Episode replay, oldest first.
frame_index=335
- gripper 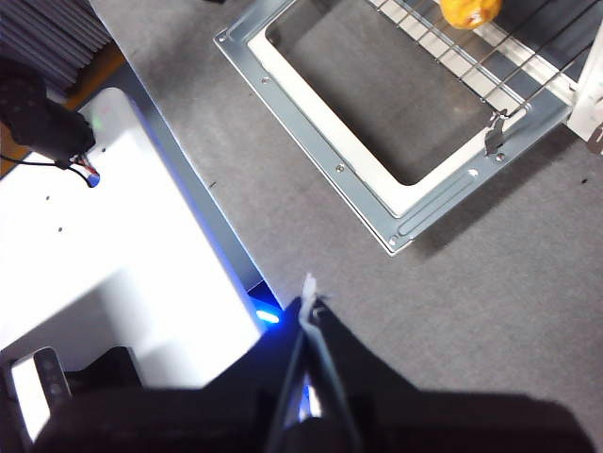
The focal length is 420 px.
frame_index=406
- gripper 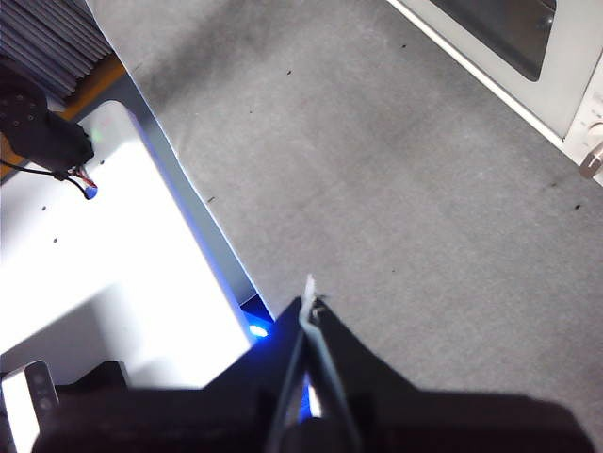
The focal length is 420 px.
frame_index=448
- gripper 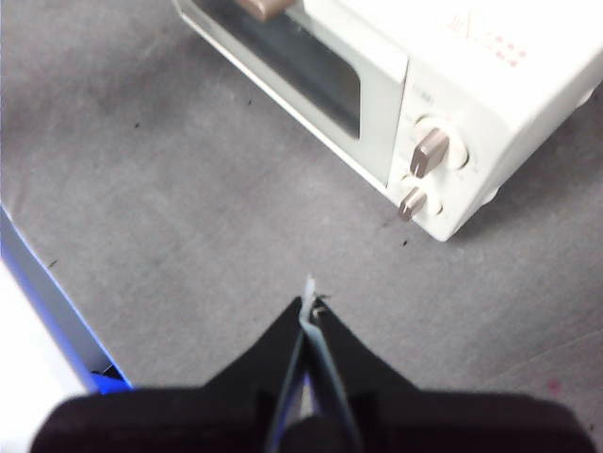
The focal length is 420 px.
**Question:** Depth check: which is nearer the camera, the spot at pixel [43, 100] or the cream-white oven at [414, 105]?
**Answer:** The cream-white oven at [414, 105]

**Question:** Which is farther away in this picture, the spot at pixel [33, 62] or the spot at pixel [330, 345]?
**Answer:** The spot at pixel [33, 62]

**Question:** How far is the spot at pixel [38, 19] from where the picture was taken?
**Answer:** Approx. 51.0 centimeters

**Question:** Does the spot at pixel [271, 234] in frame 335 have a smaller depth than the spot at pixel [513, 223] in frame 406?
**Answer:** No

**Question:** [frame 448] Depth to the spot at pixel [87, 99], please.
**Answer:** Approx. 46.4 centimeters

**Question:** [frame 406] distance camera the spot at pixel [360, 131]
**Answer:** Approx. 40.9 centimeters

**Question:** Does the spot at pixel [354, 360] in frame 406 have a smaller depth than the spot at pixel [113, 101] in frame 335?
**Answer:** Yes

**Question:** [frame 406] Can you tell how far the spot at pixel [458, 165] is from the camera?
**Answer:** Approx. 36.9 centimeters

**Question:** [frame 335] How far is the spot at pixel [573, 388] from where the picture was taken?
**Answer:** Approx. 29.7 centimeters

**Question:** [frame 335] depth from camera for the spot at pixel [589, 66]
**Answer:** Approx. 25.3 centimeters

